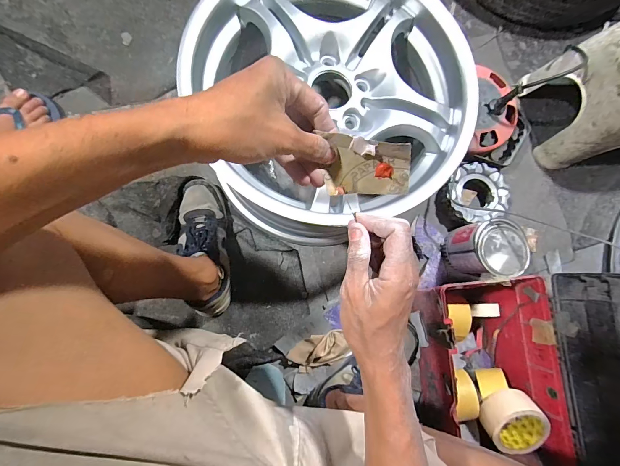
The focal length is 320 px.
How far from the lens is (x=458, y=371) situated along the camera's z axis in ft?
1.99

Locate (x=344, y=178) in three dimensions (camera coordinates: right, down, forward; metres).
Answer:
(0.033, -0.051, 0.298)

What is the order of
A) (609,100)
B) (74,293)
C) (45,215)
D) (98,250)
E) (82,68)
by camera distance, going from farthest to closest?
(82,68) → (609,100) → (98,250) → (74,293) → (45,215)

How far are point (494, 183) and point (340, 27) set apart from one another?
0.45 m

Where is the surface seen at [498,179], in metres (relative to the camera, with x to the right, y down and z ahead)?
(0.409, -0.115, 0.686)

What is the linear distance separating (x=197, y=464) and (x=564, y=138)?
0.85m

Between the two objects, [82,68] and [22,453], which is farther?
[82,68]

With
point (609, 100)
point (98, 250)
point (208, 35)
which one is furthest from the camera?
point (609, 100)

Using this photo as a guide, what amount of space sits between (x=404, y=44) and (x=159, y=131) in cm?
55.9

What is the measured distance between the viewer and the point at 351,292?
288 millimetres

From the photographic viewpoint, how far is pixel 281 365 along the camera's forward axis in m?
0.66

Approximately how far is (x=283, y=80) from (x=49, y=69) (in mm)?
759

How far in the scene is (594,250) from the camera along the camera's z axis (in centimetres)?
72.3

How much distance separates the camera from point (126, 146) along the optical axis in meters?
0.18

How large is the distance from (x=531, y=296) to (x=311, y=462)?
482mm

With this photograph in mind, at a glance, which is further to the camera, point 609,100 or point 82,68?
point 82,68

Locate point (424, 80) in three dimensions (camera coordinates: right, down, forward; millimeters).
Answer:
(210, -279, 578)

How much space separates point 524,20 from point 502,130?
0.31 meters

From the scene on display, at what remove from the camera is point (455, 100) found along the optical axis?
529 mm

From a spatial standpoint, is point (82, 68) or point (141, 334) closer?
point (141, 334)

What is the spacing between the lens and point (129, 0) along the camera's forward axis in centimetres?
71.8

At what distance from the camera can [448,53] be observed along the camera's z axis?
0.53m

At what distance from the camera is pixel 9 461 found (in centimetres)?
23.8
